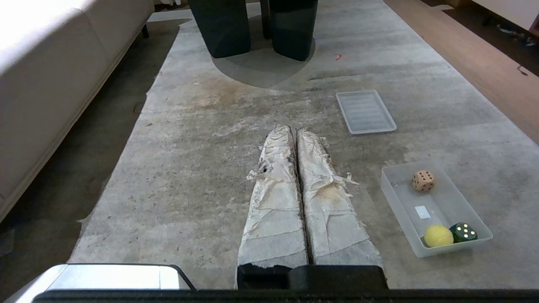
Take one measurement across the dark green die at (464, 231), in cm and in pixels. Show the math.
True size ≈ 5.5 cm
Endpoints: (452, 234), (474, 230)
Size in pixels = √((474 - 452)² + (234 - 230)²) = 22 px
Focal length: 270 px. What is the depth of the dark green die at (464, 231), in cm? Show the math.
Distance = focal length × true size / size in pixels = 270 × 5.5 / 22 = 67.5 cm
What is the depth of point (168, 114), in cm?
123.6
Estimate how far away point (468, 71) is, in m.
1.303
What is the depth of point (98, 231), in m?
0.842
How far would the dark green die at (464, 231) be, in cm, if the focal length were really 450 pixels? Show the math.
Distance = focal length × true size / size in pixels = 450 × 5.5 / 22 = 112.5 cm
